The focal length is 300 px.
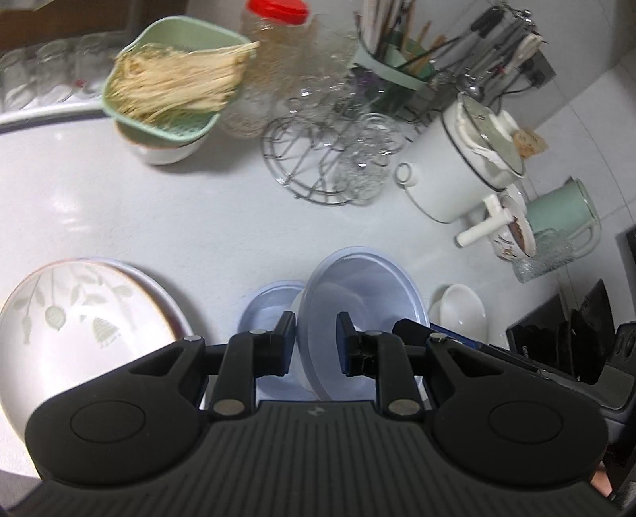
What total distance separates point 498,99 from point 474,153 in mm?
474

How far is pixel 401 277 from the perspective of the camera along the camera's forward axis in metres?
0.208

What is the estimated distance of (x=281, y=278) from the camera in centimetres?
32.7

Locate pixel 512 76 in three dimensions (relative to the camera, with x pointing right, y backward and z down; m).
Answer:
(0.506, -0.546, -0.450)

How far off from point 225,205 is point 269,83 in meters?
0.153

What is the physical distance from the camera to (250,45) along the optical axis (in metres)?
0.238

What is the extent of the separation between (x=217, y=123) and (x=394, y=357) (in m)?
0.387

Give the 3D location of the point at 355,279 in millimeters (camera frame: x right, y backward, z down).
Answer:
(27, -208, 20)

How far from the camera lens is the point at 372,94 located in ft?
1.529

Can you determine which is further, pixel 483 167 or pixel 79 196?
pixel 483 167

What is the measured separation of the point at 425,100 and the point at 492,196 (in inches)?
12.21

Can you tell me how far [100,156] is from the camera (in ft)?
0.905

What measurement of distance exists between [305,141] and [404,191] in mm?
192

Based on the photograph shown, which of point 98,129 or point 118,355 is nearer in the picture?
point 118,355

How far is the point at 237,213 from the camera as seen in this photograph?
0.334 meters

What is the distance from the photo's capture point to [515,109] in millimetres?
687

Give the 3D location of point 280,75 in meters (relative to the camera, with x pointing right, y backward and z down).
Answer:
(-0.043, -0.303, -0.203)

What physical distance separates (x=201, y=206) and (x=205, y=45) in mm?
184

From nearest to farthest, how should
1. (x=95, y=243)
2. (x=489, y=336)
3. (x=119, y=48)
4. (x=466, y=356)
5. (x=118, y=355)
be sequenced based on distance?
(x=466, y=356)
(x=118, y=355)
(x=95, y=243)
(x=119, y=48)
(x=489, y=336)

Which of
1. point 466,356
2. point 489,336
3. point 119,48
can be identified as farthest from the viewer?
point 489,336

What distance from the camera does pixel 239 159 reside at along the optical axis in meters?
0.365

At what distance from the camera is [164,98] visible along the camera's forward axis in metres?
0.228
